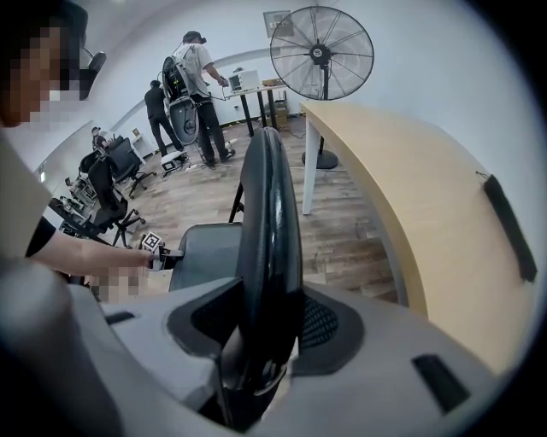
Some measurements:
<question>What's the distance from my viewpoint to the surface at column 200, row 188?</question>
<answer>Close to 1.49 m.</answer>
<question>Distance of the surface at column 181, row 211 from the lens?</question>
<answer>1.32 m.</answer>
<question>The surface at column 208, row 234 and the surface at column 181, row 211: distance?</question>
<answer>Close to 1.03 m.</answer>
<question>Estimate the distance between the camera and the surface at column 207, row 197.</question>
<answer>Depth: 1.36 m.</answer>
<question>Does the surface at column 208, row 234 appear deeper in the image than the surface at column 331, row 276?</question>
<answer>no</answer>
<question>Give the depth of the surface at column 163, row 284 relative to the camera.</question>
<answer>Roughly 0.89 m from the viewpoint.</answer>
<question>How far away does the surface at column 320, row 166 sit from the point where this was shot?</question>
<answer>It's 1.29 m away.</answer>
